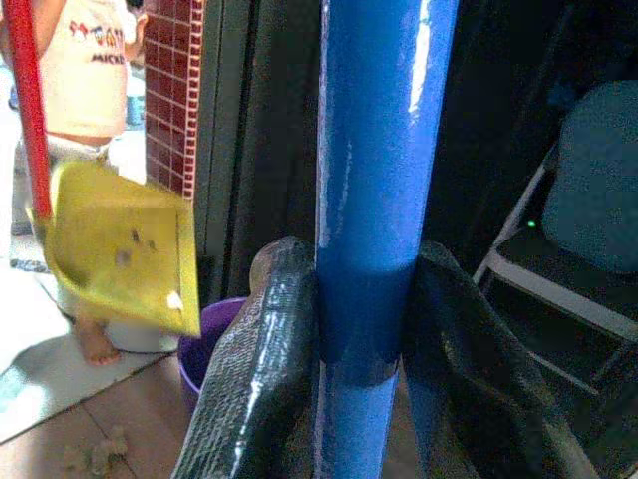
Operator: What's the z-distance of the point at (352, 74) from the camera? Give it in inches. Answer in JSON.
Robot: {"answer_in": 2.5}
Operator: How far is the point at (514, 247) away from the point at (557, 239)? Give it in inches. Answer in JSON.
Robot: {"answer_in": 5.8}
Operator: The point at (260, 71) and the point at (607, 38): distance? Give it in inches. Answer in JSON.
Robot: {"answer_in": 31.8}
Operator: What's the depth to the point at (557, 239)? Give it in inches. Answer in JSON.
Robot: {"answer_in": 39.3}
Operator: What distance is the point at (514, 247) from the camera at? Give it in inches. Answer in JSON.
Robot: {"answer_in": 37.0}
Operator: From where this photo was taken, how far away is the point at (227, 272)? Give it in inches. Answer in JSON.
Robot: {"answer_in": 37.9}
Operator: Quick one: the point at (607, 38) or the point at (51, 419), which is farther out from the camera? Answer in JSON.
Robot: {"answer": "point at (607, 38)"}
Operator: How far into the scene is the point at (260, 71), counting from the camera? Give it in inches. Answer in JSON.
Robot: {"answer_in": 29.9}
